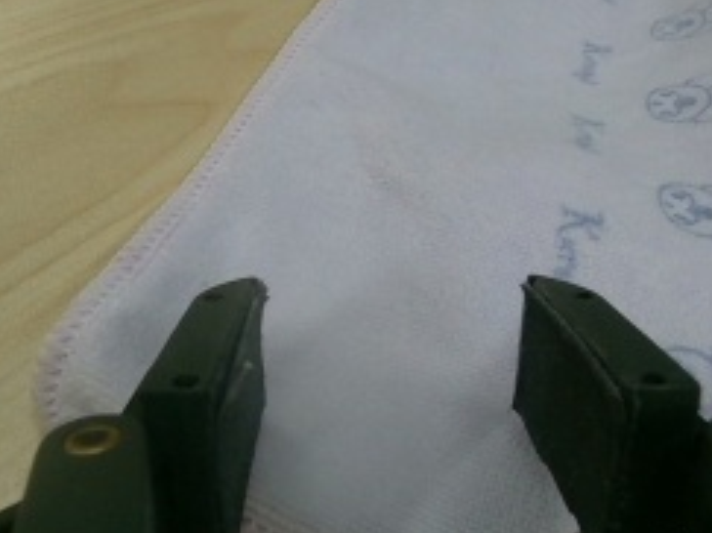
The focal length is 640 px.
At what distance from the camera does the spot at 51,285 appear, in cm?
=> about 11.9 cm
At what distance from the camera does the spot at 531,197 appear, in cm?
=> about 16.7 cm
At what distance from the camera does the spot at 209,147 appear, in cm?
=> about 14.8 cm
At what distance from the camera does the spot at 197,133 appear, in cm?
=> about 14.9 cm
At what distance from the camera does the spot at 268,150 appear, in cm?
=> about 14.5 cm
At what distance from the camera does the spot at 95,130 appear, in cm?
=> about 14.0 cm
